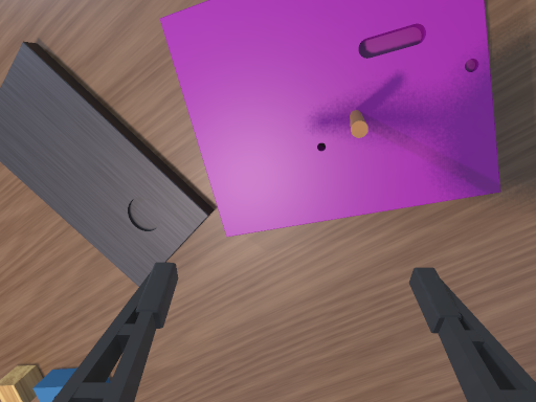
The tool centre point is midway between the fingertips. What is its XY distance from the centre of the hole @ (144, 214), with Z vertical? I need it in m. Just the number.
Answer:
0.14
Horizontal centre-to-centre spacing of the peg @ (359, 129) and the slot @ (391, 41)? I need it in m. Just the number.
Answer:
0.04
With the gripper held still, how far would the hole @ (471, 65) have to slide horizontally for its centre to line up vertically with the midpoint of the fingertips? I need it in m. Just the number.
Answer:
0.11
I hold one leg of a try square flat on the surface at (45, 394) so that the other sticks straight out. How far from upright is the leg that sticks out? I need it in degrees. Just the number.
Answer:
1
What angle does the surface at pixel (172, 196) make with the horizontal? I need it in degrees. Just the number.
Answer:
0
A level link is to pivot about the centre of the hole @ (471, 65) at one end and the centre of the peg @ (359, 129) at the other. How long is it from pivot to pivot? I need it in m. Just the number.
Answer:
0.07
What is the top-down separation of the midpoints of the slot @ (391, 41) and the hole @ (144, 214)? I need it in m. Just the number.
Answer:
0.21
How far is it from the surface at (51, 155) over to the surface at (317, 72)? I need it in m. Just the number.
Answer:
0.22
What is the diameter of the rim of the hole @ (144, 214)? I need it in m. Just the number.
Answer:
0.03
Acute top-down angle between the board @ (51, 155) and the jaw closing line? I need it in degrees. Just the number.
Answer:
41
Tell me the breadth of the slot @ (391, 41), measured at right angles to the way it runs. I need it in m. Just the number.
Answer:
0.01
